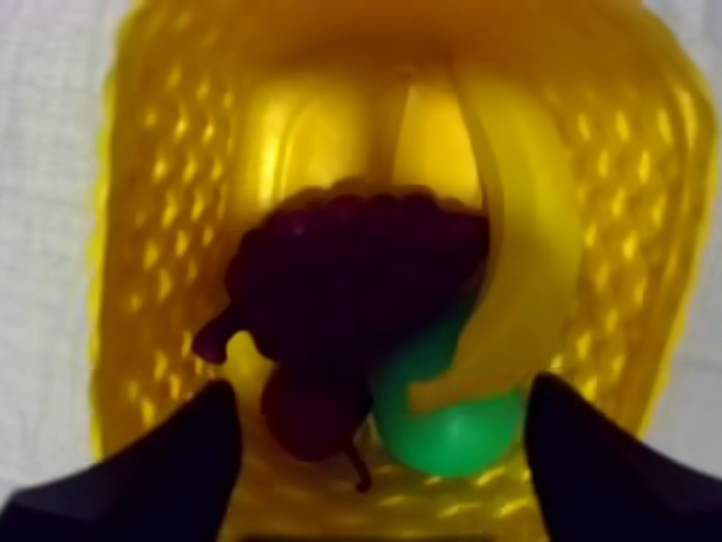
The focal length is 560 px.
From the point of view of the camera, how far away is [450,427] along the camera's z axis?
201 mm

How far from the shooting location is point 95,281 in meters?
0.14

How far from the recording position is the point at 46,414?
257mm

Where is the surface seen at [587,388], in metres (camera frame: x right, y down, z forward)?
(0.085, 0.045, 0.196)

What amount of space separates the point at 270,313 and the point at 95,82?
0.13 meters

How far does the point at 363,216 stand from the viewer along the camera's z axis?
204 millimetres

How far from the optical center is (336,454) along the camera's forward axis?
0.24 metres

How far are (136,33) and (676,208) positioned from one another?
168mm

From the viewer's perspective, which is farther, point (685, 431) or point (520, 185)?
point (685, 431)

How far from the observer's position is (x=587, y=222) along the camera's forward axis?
20.4cm

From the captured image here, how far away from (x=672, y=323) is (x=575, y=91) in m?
0.09

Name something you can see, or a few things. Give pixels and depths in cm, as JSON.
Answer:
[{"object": "yellow basket", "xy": [150, 216], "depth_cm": 16.7}, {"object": "green pear", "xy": [446, 427], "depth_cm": 20.1}, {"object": "small red fruit", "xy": [307, 412], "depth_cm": 22.6}, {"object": "banana", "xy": [525, 245], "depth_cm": 20.4}]

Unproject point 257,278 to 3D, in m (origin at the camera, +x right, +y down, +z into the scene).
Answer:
(-0.038, 0.003, 0.204)

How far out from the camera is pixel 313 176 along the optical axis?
22.8 centimetres

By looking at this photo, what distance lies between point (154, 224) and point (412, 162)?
0.11m

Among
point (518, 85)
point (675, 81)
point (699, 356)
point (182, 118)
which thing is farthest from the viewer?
point (699, 356)

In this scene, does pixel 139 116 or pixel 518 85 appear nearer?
pixel 139 116

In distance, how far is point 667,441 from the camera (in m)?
0.28
